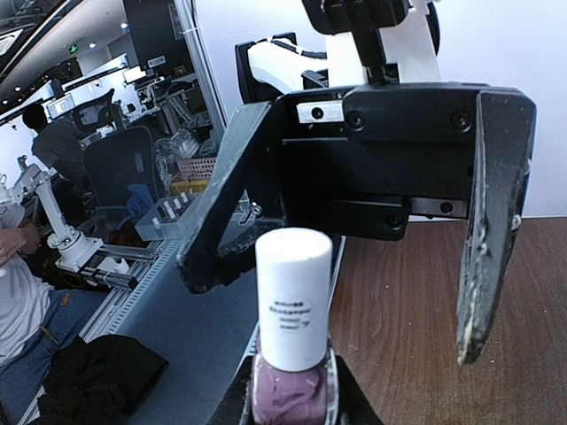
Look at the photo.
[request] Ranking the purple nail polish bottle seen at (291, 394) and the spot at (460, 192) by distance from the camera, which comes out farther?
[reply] spot at (460, 192)
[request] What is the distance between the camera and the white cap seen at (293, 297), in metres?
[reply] 0.056
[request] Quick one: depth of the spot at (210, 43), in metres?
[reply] 0.620
